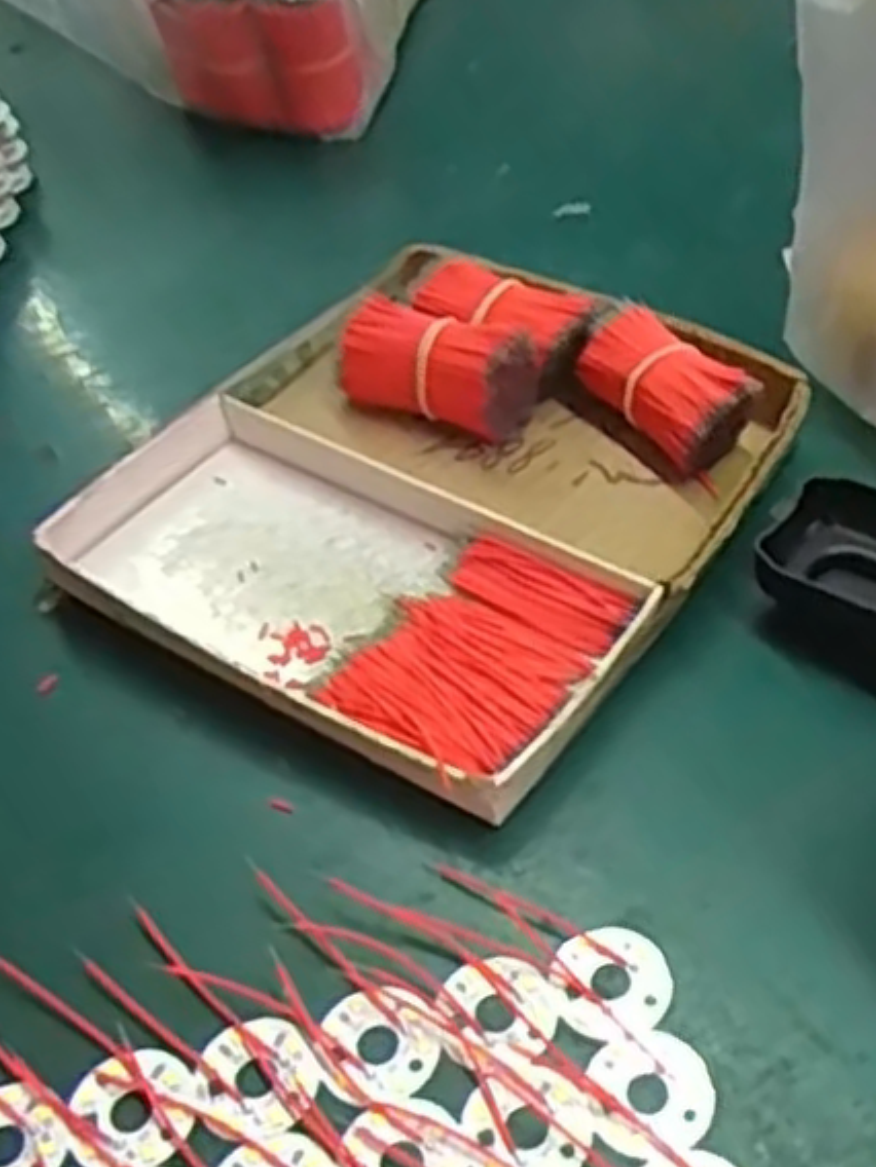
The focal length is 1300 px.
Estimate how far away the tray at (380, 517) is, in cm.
44.4
